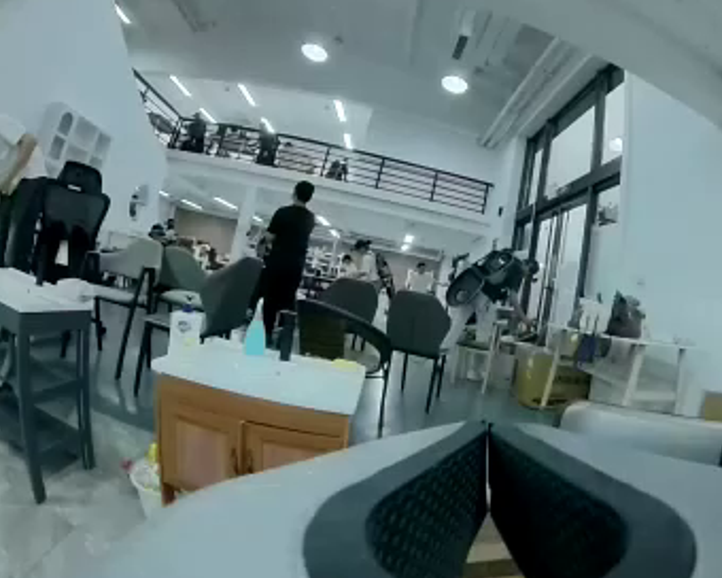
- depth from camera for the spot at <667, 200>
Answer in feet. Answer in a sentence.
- Relative to the camera, the spot at <667, 200> sits at a depth of 5.5 feet.
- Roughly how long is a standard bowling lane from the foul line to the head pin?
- It is about 18 metres, or 60 feet, long.
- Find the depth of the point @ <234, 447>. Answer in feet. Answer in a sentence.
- Seen from the camera, the point @ <234, 447> lies at a depth of 3.0 feet.
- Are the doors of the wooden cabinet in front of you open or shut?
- Shut
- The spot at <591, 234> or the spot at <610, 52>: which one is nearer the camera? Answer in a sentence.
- Depth-wise, of the spot at <591, 234> and the spot at <610, 52>, the nearer is the spot at <610, 52>.
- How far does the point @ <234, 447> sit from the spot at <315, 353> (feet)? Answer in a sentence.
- The point @ <234, 447> lies at a distance from the spot at <315, 353> of about 2.3 feet.
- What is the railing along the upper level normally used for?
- Stopping people from falling
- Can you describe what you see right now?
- I see a bright, high-ceilinged room with a wooden cabinet holding bottles, several chairs, a person in black standing, others further back, and a railed upper level, with my gripper in the foreground.
